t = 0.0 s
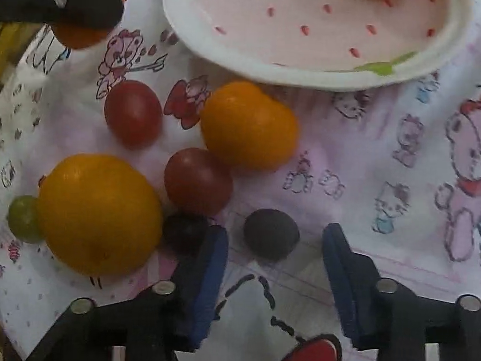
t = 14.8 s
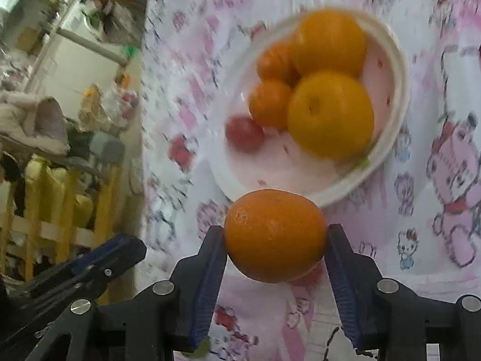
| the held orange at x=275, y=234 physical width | 4.0 centimetres. |
